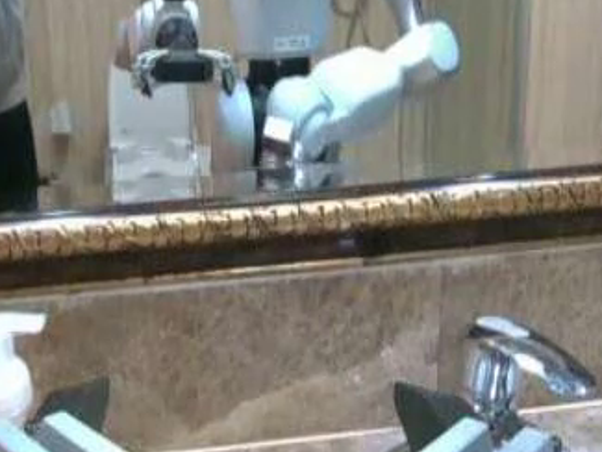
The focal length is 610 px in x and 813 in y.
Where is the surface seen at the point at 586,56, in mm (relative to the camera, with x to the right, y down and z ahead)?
(867, -396, 1963)

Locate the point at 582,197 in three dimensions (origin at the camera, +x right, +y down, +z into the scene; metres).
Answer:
(0.235, -0.019, 0.542)

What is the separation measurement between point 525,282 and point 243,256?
0.819ft

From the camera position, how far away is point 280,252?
0.506 metres

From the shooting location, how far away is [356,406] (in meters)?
0.549

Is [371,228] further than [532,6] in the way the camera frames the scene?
No

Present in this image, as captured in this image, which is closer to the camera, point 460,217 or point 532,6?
point 460,217

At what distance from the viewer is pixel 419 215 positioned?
0.515 m

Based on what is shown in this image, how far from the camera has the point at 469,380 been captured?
454mm

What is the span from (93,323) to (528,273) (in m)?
0.378

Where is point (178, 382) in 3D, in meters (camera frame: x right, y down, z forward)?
(-0.107, 0.101, 0.513)

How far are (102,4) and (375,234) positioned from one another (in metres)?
2.436

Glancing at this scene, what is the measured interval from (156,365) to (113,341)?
0.130 ft

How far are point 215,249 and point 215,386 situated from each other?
9.4 centimetres

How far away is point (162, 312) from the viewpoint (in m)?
0.497

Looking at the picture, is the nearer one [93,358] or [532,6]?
[93,358]

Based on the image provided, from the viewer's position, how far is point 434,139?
8.933 feet

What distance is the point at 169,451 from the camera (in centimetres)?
52.5

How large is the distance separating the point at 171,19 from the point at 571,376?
0.647m

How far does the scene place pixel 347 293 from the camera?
526 mm

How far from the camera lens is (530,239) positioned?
0.549 metres
